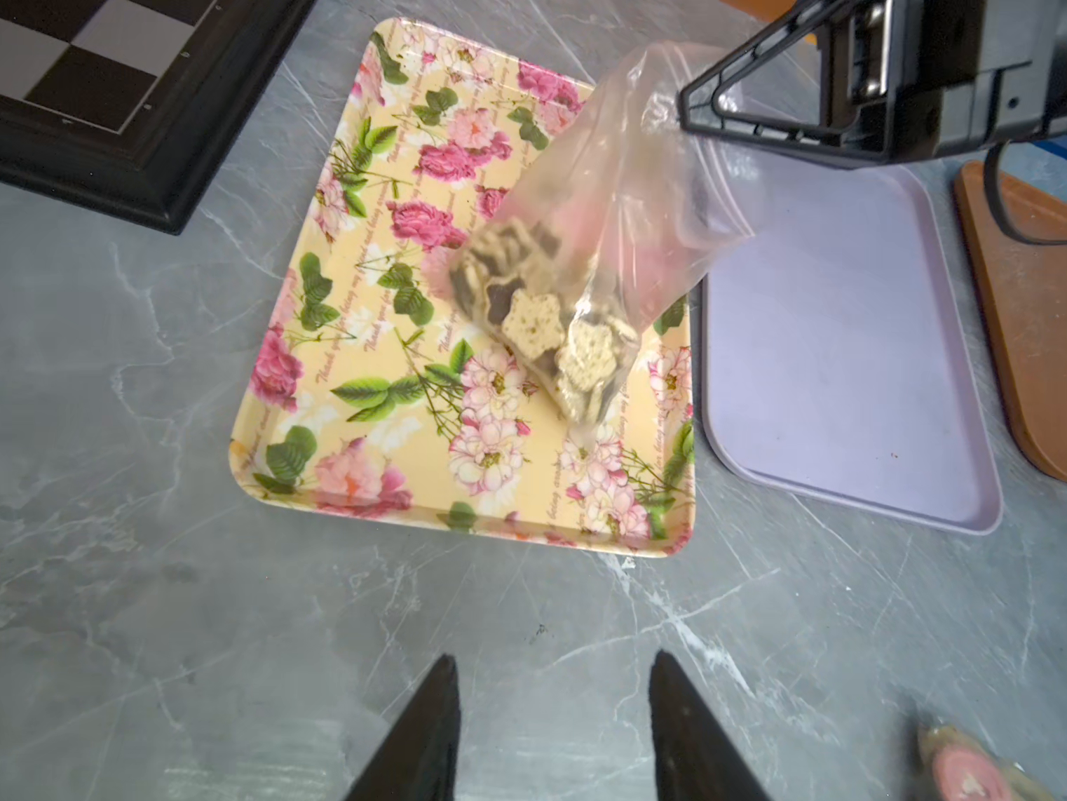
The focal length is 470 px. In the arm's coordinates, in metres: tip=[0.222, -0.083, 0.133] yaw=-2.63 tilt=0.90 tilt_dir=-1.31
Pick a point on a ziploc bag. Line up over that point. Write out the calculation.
Ziploc bag: at (616, 219)
Spot straight below the gripper: (472, 650)
Offset right in the image ~ 0.043 m
Offset up in the image ~ 0.167 m
Image right, in the arm's axes = (cos(yaw), sin(yaw)) = (cos(-2.63), sin(-2.63)) = (-0.872, -0.490)
Image up, in the arm's axes = (-sin(yaw), cos(yaw)) = (0.490, -0.872)
Move = offset right * image right + offset up * image up = 0.043 * (-0.872, -0.490) + 0.167 * (0.490, -0.872) = (0.044, -0.167) m
Goal = tip + move = (0.222, -0.083) + (0.044, -0.167) = (0.266, -0.250) m
Length of the move = sqrt(0.044**2 + (-0.167)**2) = 0.173 m
Lined up before moving (within 0.02 m)? 0.173 >= 0.02, so no
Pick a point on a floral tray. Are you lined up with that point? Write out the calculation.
Floral tray: at (308, 408)
Spot straight below the gripper: (472, 650)
Offset right in the image ~ -0.080 m
Offset up in the image ~ 0.096 m
Image right, in the arm's axes = (cos(yaw), sin(yaw)) = (cos(-2.63), sin(-2.63)) = (-0.872, -0.490)
Image up, in the arm's axes = (-sin(yaw), cos(yaw)) = (0.490, -0.872)
Move = offset right * image right + offset up * image up = -0.080 * (-0.872, -0.490) + 0.096 * (0.490, -0.872) = (0.117, -0.045) m
Goal = tip + move = (0.222, -0.083) + (0.117, -0.045) = (0.339, -0.128) m
Length of the move = sqrt(0.117**2 + (-0.045)**2) = 0.125 m
Lined up (within 0.02 m)? 0.125 >= 0.02, so no
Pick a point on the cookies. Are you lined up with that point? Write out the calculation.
Cookies: at (539, 320)
Spot straight below the gripper: (472, 650)
Offset right in the image ~ 0.018 m
Offset up in the image ~ 0.137 m
Image right, in the arm's axes = (cos(yaw), sin(yaw)) = (cos(-2.63), sin(-2.63)) = (-0.872, -0.490)
Image up, in the arm's axes = (-sin(yaw), cos(yaw)) = (0.490, -0.872)
Move = offset right * image right + offset up * image up = 0.018 * (-0.872, -0.490) + 0.137 * (0.490, -0.872) = (0.051, -0.128) m
Goal = tip + move = (0.222, -0.083) + (0.051, -0.128) = (0.273, -0.211) m
Length of the move = sqrt(0.051**2 + (-0.128)**2) = 0.138 m
Lined up (within 0.02 m)? 0.138 >= 0.02, so no
